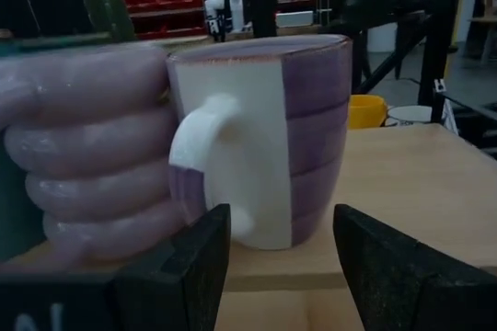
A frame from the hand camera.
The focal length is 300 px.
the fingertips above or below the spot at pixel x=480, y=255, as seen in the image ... Above
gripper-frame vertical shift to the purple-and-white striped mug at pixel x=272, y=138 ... 1 inch up
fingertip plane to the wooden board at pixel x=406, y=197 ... 3 inches
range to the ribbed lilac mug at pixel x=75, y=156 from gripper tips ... 4 inches
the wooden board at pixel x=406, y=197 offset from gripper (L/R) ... 3 inches right
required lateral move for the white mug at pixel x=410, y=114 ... Right
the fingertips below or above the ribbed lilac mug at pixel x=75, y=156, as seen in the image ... Below
